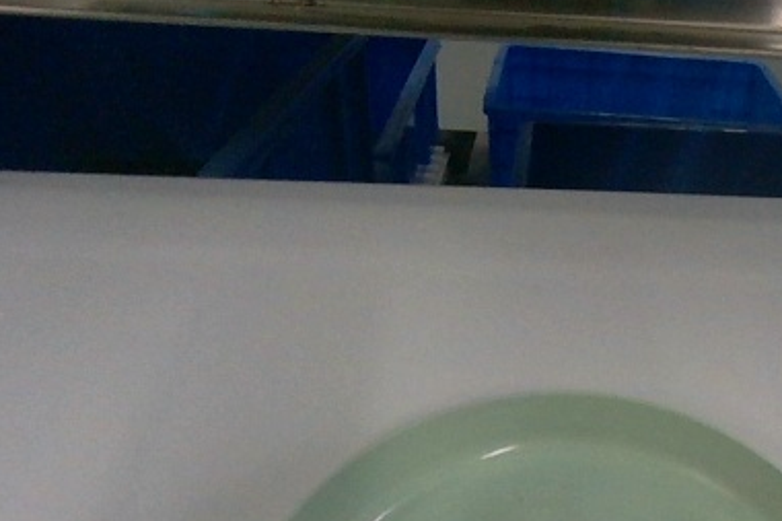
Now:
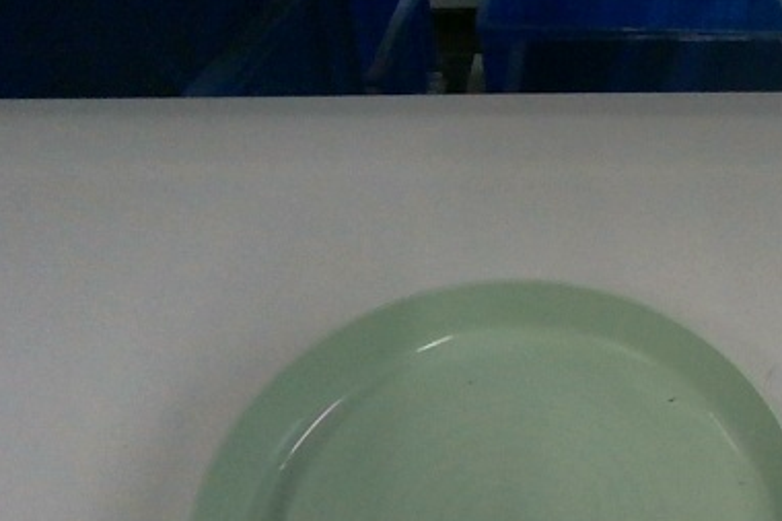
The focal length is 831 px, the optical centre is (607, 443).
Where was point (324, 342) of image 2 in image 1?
[366, 454]
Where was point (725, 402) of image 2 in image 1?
out of view
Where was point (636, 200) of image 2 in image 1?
[682, 307]
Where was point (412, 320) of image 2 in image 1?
[458, 431]
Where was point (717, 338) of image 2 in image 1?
[773, 459]
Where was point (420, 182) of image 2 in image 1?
[459, 278]
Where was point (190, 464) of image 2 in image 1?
out of view
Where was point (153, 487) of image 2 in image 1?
out of view
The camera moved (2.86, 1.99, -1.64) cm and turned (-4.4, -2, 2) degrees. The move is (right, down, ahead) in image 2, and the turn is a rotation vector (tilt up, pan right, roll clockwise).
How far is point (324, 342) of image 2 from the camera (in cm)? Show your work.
Match in image 1: (366, 454)
Lens distortion: small
Corrected for the turn = (366, 454) rotated by (4.4, 2, -2) degrees = (396, 398)
Parallax in x = 396 - 324 = 72 px
Pixels from centre = 396 - 607 = -211 px
Depth = (focal length × move right - pixels from centre × move ahead) / parallax = (831 × 2.86 - (-211) × (-1.64)) / 72 = (2376.66 - 346.04) / 72 = 2030.62 / 72 = 28.2 cm
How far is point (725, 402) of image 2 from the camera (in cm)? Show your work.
Match in image 1: out of view, so can't triangulate
Depth by eye ≈ 28.4 cm
